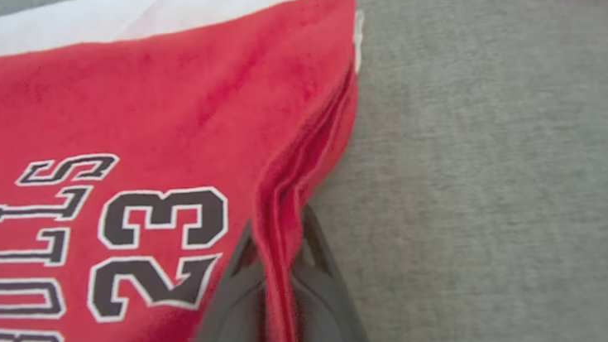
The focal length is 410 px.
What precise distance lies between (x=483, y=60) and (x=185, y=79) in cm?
9.5

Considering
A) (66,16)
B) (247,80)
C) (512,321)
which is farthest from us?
(66,16)

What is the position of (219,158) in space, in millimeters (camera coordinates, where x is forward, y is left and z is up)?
(117, 24, 4)

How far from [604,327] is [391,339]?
51 mm

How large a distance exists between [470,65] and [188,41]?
0.09 m

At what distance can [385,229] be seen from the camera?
0.363ft

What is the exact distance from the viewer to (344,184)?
11.7 cm

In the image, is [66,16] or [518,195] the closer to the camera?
[518,195]

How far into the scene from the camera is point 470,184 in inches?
4.46

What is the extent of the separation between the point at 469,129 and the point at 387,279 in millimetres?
51

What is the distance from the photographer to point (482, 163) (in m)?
0.12

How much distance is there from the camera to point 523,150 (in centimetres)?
11.6

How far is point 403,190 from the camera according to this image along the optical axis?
115mm

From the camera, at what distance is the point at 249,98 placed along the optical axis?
127 mm

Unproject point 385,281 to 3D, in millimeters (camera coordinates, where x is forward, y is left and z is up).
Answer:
(105, -21, -29)

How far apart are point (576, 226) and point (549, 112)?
1.37 inches

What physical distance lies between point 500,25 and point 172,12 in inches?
4.51

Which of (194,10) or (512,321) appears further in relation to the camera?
(194,10)

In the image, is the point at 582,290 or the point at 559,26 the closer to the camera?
the point at 582,290

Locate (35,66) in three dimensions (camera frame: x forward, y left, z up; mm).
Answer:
(143, 95, 37)

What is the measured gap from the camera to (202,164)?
11.7cm

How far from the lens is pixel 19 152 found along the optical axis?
129 mm

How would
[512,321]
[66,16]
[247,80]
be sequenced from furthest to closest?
[66,16]
[247,80]
[512,321]
